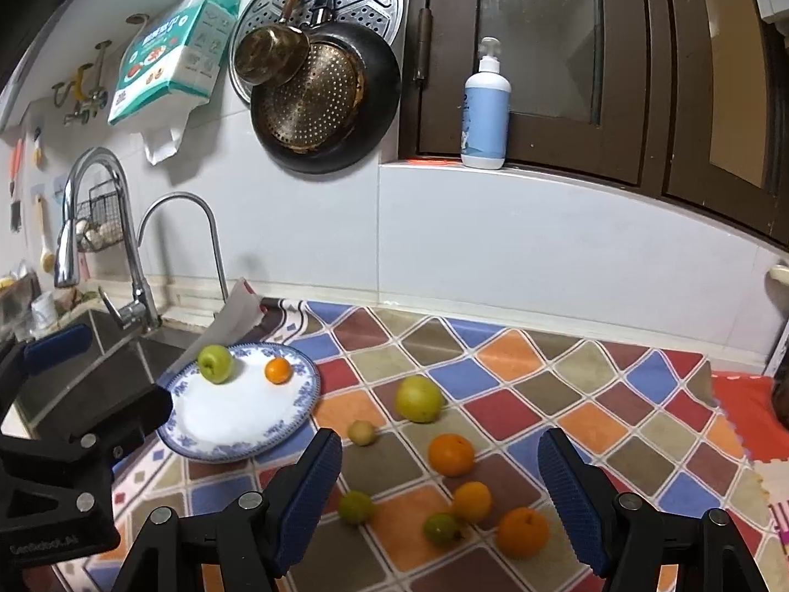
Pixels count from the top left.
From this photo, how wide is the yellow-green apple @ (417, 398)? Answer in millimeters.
52 mm.
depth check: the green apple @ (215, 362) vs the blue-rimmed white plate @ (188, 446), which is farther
The green apple.
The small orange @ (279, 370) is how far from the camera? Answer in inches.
14.8 in.
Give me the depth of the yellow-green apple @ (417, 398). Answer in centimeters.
33.5 cm.
